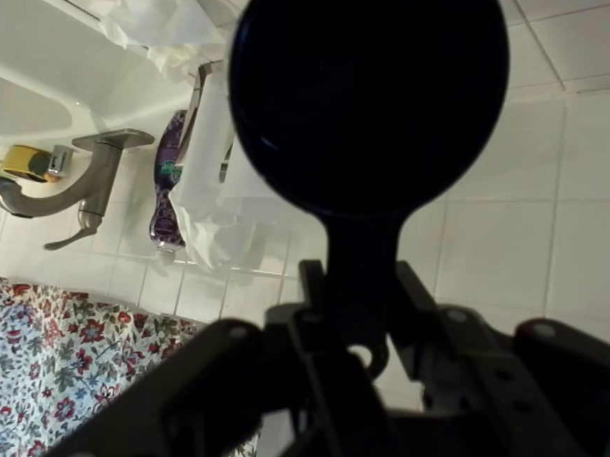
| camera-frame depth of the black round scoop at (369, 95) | 15 cm |
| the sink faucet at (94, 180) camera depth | 93 cm |
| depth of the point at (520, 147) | 57 cm |
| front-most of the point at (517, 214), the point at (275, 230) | The point at (517, 214) |
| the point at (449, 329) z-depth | 12 cm |
